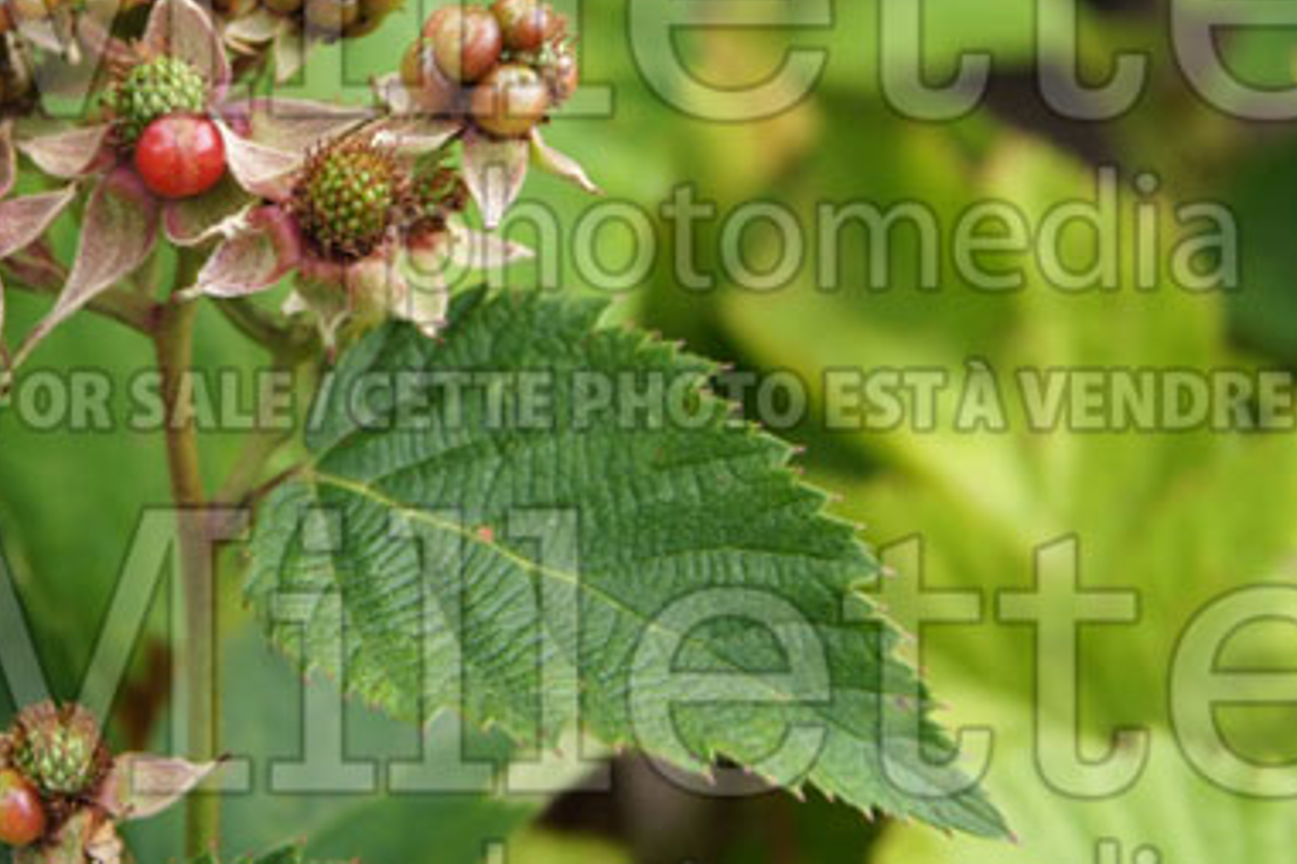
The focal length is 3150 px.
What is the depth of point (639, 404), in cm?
23.4
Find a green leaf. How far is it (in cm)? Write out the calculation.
Pixel: (585, 561)
Opposite edges: (312, 438), (1001, 828)
Apparent size = sqrt((1001 - 312)**2 + (828 - 438)**2) = 792 px
True size ~ 5.8 cm
Distance from the camera = focal length * true size / apparent size = 3150 * 5.8 / 792 = 23.1 cm
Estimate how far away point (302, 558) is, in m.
0.237
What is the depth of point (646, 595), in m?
0.228
